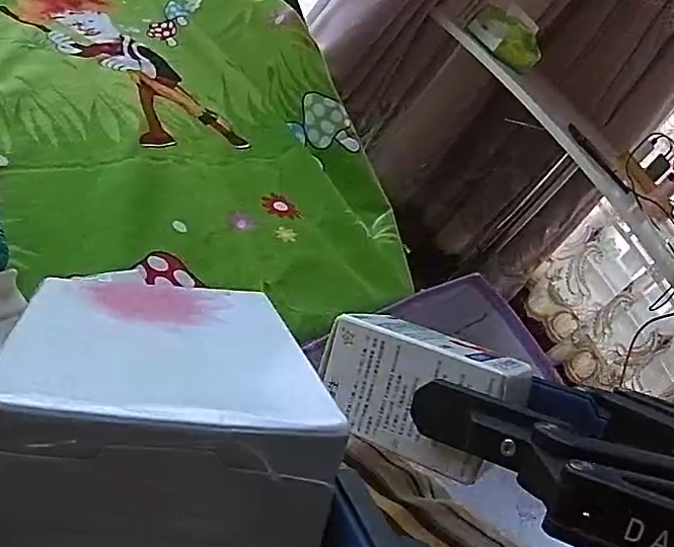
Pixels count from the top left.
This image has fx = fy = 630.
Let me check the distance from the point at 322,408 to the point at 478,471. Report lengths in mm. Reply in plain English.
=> I'd say 105 mm.
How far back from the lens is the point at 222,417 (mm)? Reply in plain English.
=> Roughly 98 mm from the viewpoint.
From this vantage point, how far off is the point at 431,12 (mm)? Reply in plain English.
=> About 1133 mm.
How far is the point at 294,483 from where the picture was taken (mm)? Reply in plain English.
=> About 103 mm from the camera.
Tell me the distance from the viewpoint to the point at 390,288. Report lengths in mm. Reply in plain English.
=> Its depth is about 501 mm.
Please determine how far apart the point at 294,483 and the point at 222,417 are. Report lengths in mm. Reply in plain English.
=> My estimate is 18 mm.
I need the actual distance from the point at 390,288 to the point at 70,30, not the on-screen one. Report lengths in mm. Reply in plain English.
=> Best guess: 354 mm.
